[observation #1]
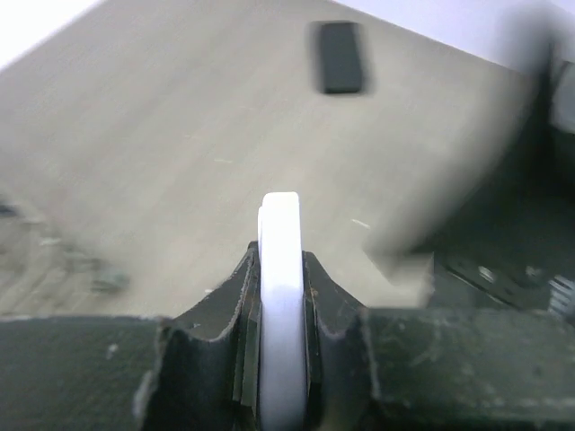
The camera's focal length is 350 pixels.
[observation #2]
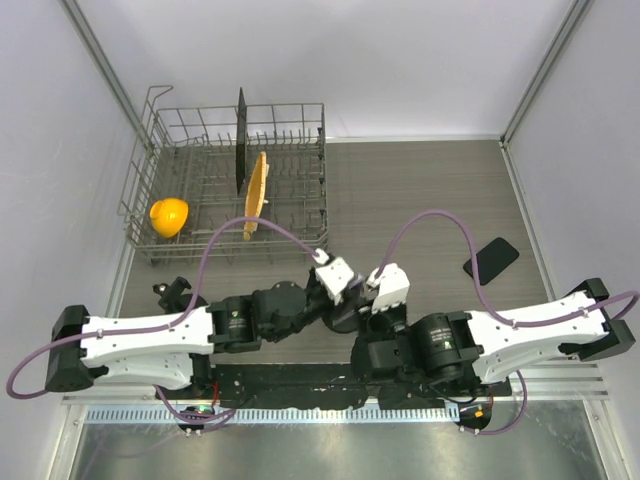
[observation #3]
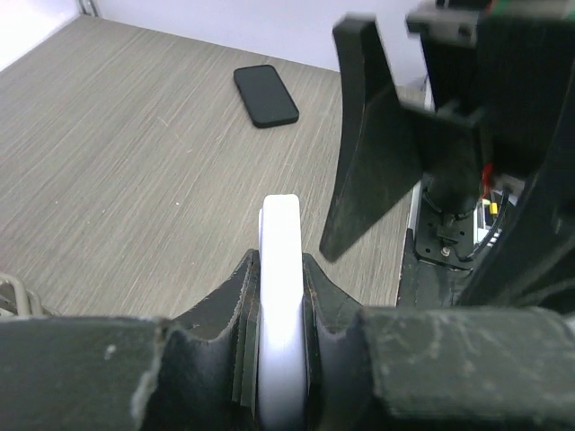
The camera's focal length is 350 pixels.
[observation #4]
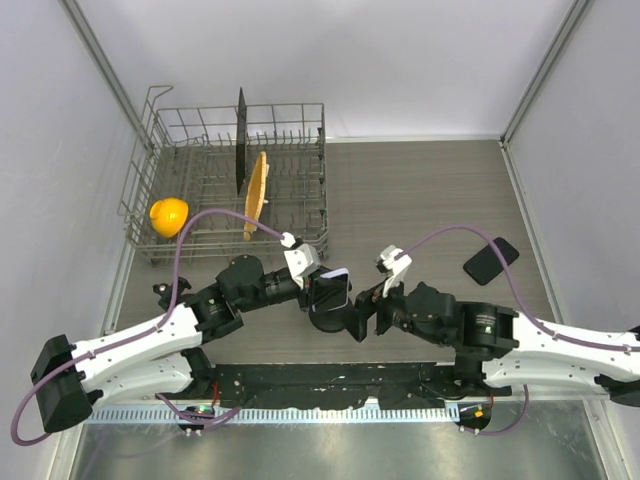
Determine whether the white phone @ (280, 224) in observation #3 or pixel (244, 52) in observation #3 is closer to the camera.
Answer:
Looking at the white phone @ (280, 224) in observation #3 and pixel (244, 52) in observation #3, what sits nearer the lens is the white phone @ (280, 224) in observation #3.
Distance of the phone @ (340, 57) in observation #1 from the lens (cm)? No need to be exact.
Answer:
From where the picture was taken, the phone @ (340, 57) in observation #1 is about 52 cm away.
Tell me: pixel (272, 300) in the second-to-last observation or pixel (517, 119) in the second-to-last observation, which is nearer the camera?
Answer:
Looking at pixel (272, 300) in the second-to-last observation and pixel (517, 119) in the second-to-last observation, what sits nearer the lens is pixel (272, 300) in the second-to-last observation.
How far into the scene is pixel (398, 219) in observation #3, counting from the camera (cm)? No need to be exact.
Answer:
In camera coordinates, pixel (398, 219) in observation #3 has a depth of 46 cm.
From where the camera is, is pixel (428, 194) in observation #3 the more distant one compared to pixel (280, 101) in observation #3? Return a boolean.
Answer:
false
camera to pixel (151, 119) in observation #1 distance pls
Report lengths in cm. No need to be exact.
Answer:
The camera's distance to pixel (151, 119) in observation #1 comes out to 49 cm.
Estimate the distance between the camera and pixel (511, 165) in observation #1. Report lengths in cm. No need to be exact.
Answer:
Along the camera's viewing axis, pixel (511, 165) in observation #1 is 11 cm out.
